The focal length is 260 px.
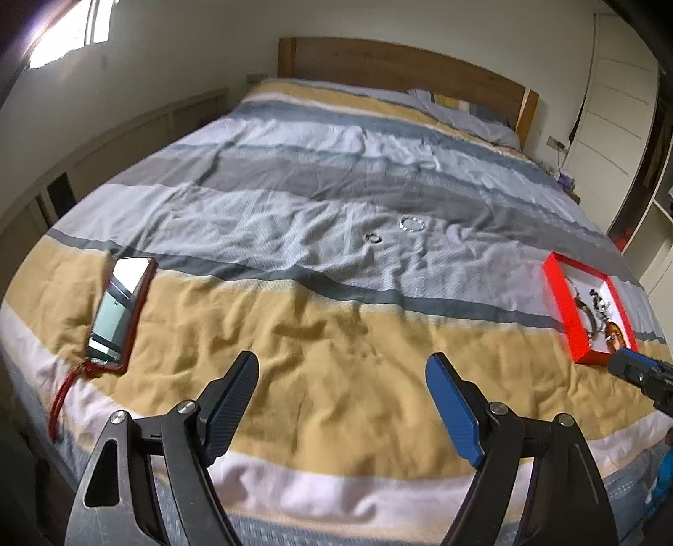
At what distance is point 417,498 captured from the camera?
0.143 meters

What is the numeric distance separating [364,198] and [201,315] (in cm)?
32.3

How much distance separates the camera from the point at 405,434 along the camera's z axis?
17.8cm

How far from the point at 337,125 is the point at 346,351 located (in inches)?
34.01

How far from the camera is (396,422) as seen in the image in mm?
186

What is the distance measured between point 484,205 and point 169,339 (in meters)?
0.612

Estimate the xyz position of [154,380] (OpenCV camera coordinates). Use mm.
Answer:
(-178, 90, 187)

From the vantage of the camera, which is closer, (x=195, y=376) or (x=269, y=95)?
(x=195, y=376)

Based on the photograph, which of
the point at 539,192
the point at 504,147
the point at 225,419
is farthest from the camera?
the point at 504,147

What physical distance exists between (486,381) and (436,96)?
1771 millimetres

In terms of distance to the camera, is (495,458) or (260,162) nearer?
(495,458)

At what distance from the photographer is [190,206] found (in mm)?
363

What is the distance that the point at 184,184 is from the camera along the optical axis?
1.337ft

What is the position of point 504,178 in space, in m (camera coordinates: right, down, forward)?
(0.546, -0.360, 0.691)

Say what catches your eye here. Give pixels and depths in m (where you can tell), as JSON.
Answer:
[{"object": "red case", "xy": [120, 309], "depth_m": 0.231}, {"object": "wooden headboard", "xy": [400, 67], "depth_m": 1.217}, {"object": "clear beaded bracelet", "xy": [412, 224]}, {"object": "wardrobe", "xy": [623, 126]}, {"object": "small ring", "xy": [372, 237]}]

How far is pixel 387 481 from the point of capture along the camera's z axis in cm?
15.3

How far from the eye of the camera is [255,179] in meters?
0.443

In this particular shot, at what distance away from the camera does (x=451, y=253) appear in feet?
1.163
